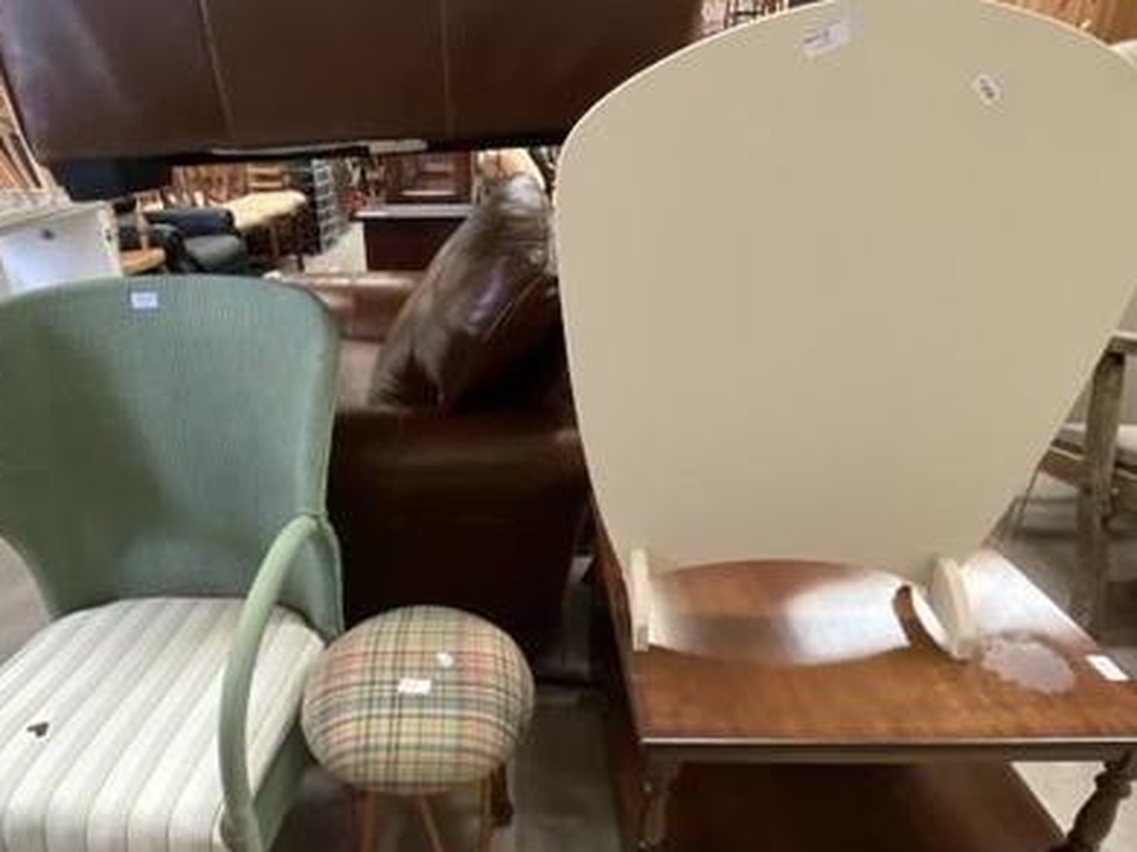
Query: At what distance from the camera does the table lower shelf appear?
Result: 916 millimetres.
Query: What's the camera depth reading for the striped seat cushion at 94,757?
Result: 878 millimetres.
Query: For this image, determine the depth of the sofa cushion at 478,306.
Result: 1153 millimetres.
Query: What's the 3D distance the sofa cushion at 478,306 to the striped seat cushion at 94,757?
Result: 713 millimetres.
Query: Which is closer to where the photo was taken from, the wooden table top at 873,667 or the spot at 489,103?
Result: The spot at 489,103.
